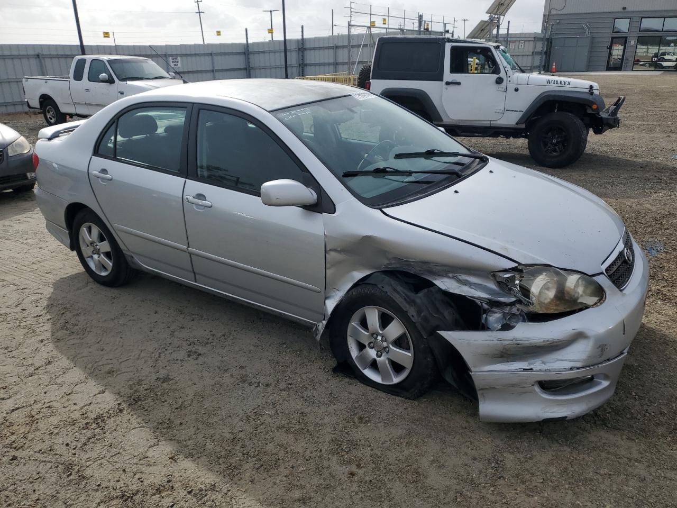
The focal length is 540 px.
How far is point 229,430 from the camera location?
2.86 m

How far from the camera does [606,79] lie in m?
27.6

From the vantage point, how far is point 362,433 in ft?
9.16

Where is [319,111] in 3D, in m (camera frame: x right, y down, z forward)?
(-0.13, -0.95, 3.58)

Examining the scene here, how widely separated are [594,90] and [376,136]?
6.39m

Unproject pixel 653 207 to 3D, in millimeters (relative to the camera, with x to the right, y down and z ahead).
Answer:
(3720, -546, 6324)

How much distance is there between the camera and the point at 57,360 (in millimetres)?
3586

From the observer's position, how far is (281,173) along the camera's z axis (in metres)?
3.24

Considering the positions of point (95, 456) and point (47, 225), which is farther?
point (47, 225)

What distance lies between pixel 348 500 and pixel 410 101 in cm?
841

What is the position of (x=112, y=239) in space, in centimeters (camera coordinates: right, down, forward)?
(-181, -11, 429)

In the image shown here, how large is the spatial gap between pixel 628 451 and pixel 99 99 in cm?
1363

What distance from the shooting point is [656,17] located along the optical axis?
112 ft

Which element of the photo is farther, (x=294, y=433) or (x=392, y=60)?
(x=392, y=60)

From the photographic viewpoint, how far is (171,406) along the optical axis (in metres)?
3.08

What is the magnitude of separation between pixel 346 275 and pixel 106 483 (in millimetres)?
1579

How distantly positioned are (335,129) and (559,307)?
5.84 feet

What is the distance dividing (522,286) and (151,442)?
2056 millimetres

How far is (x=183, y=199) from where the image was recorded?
3598 mm

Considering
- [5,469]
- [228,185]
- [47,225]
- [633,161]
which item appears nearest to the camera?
[5,469]

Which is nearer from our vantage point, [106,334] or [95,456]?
[95,456]

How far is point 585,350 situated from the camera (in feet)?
8.19

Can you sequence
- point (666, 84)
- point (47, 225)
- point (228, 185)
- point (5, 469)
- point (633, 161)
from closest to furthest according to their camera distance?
point (5, 469) → point (228, 185) → point (47, 225) → point (633, 161) → point (666, 84)
